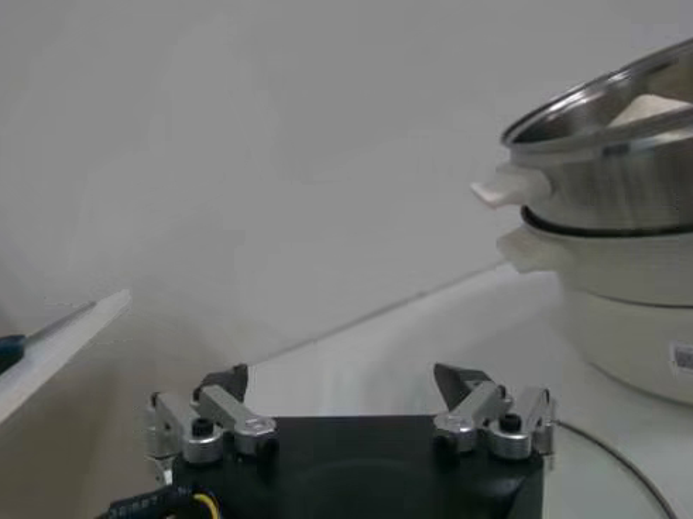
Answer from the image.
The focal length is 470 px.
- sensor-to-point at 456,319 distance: 24.6 in
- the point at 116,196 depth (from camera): 26.4 in
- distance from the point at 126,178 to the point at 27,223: 6.9 in
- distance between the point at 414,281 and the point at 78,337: 18.5 in
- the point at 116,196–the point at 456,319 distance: 20.5 in
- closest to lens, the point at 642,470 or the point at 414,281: the point at 642,470
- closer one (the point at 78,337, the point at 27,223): the point at 78,337
